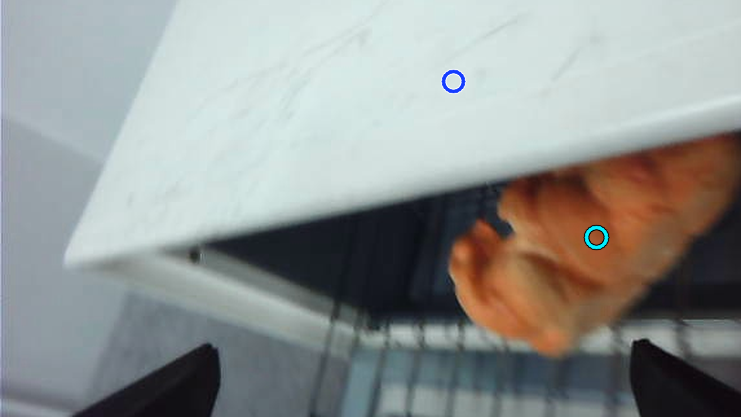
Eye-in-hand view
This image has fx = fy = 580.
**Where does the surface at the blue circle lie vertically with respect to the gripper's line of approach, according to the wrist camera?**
up: 5.7 cm

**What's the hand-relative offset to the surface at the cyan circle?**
right: 5.0 cm, up: 0.5 cm and forward: 5.4 cm

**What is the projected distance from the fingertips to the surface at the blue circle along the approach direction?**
0.8 cm

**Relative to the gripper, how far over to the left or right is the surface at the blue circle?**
right: 0.5 cm

